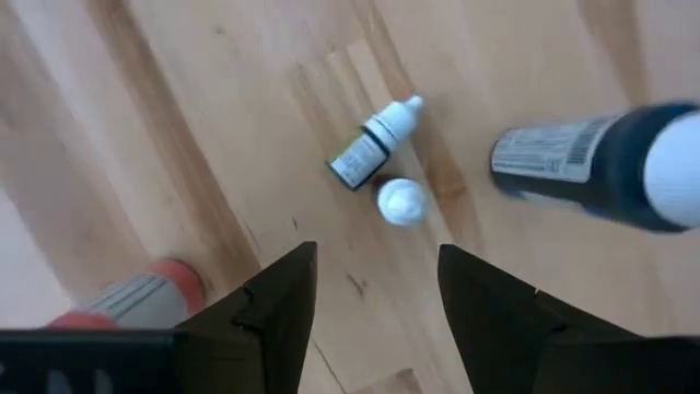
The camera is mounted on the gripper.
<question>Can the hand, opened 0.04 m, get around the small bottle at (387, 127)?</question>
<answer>Yes</answer>
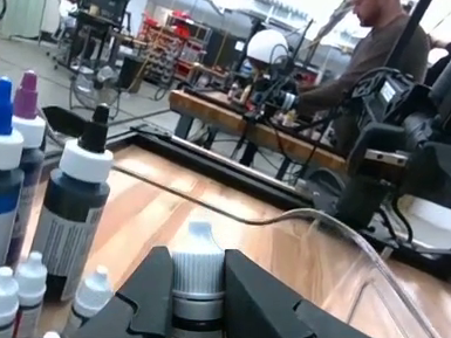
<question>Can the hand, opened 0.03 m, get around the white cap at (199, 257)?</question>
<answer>Yes</answer>
